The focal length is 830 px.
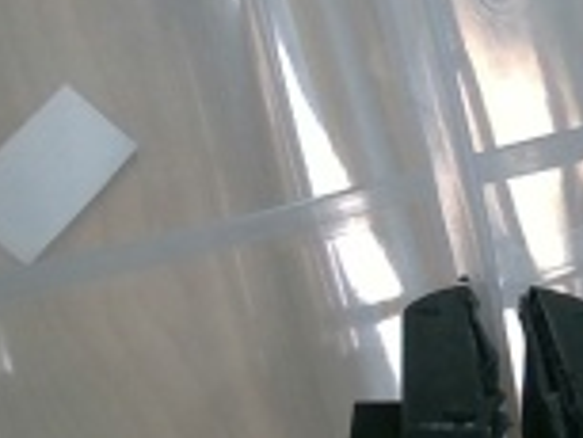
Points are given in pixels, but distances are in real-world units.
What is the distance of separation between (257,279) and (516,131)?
0.108 m

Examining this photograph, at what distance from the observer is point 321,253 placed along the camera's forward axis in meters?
0.286

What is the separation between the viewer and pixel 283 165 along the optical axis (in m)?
0.293

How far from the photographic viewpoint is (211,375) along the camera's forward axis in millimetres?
275

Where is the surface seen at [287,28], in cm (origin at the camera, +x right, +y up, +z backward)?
(0.0, 6.6, -30.2)

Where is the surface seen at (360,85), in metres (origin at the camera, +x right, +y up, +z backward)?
(0.025, 0.047, -0.299)

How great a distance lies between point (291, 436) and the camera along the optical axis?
27.0 cm

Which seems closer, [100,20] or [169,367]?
[169,367]

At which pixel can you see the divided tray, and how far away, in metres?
[573, 135], 0.301 metres

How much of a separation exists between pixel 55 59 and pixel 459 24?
0.139 meters

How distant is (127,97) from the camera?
29.2cm

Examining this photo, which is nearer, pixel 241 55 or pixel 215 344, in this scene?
pixel 215 344

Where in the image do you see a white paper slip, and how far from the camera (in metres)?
(55, 173), 0.283 metres

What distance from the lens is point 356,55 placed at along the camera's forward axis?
0.989 feet

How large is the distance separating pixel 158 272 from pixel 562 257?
0.459 ft

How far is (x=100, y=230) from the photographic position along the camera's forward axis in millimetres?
283

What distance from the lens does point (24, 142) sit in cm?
28.3

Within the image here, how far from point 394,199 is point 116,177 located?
0.303 feet
